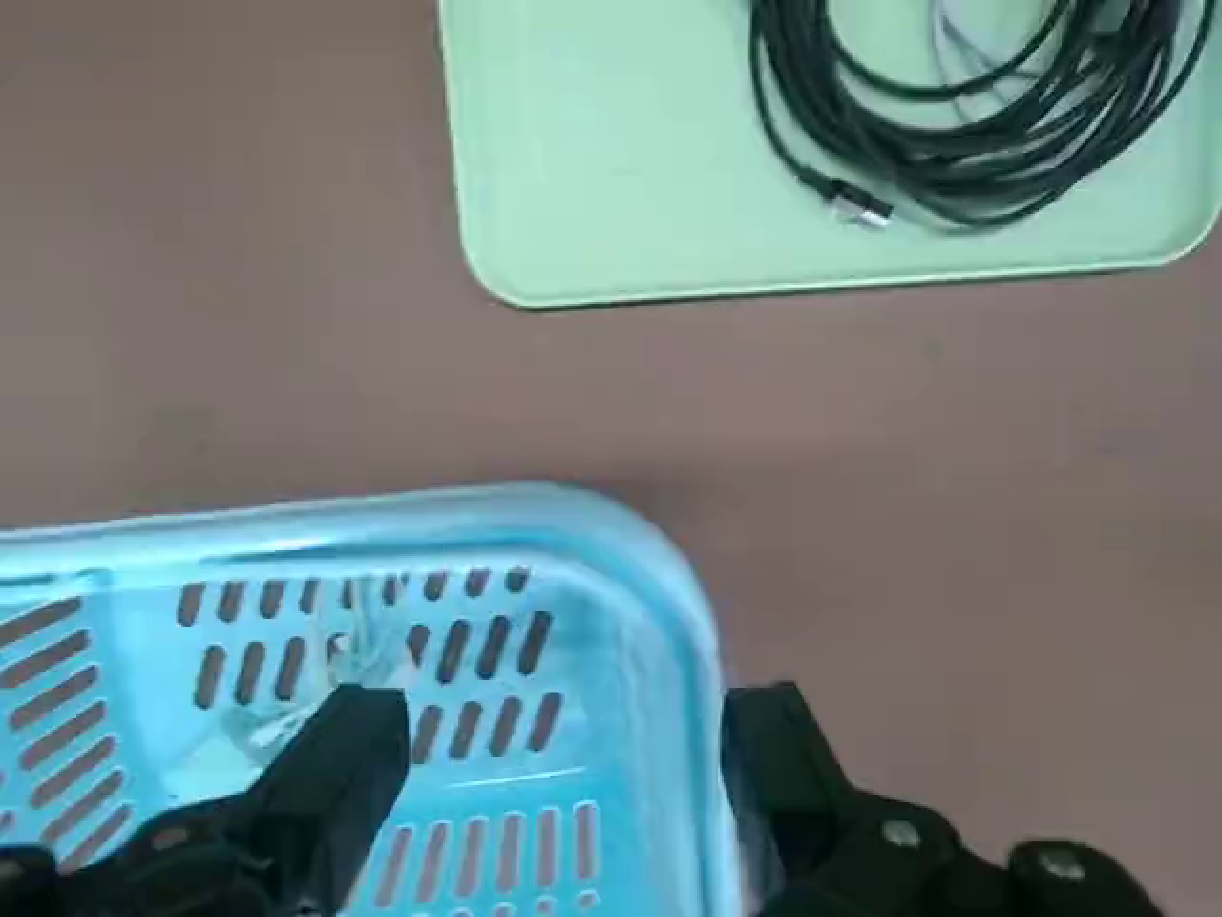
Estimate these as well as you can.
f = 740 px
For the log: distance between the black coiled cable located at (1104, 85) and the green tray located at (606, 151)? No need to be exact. Roughly 0.23 metres.
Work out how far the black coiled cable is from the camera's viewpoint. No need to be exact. Roughly 0.34 metres.
